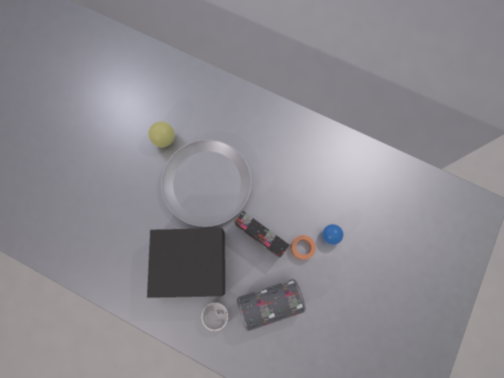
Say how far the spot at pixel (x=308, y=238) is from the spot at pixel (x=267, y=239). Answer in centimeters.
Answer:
9.5
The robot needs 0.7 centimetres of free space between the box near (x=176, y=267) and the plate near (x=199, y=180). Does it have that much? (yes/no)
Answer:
Yes.
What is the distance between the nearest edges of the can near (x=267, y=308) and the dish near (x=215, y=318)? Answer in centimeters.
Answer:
2.5
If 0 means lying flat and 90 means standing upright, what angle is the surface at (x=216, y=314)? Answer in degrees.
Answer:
0
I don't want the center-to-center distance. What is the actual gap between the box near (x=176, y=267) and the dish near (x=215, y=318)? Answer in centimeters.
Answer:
1.5
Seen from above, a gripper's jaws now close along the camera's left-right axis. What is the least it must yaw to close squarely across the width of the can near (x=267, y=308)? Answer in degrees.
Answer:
73
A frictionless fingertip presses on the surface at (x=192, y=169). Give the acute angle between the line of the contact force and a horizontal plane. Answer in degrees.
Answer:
90
